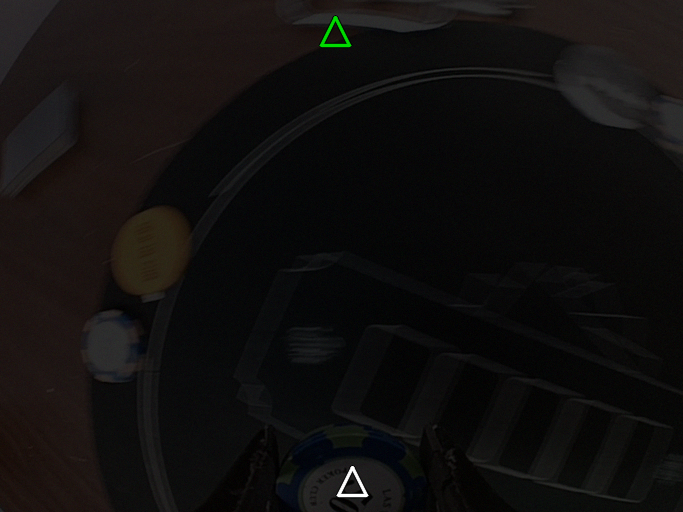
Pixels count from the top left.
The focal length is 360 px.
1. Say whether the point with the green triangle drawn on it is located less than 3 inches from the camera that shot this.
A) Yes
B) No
B
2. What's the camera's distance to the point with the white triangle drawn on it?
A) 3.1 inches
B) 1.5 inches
A
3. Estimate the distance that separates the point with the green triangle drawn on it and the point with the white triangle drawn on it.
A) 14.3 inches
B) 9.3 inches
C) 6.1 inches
B
